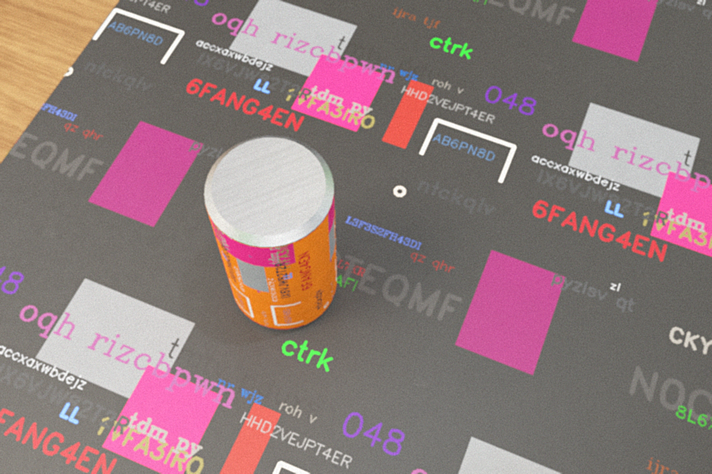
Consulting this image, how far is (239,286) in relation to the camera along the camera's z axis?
472 mm

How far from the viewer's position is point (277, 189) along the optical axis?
1.377ft

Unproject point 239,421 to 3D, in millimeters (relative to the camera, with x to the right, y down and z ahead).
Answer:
(-69, 108, 489)

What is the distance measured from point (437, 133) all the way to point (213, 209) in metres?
0.219

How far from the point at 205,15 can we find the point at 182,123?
0.325 ft

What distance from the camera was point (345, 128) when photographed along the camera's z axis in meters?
0.584

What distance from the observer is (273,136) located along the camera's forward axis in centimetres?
43.7

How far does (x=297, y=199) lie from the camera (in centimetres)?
41.7

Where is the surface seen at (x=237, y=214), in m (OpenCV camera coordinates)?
(-0.059, -0.011, 0.413)

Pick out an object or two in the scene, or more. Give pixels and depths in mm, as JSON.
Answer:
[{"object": "can", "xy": [275, 229], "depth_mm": 410}]

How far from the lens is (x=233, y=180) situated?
422 millimetres

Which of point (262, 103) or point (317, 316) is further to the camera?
point (262, 103)

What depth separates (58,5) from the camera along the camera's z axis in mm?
1845

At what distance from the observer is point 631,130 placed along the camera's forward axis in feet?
1.920

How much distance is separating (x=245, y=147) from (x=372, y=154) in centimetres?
15.9

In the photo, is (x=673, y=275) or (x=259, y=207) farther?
(x=673, y=275)

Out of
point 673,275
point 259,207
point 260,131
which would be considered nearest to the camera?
point 259,207

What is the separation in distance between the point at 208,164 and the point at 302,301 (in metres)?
0.145
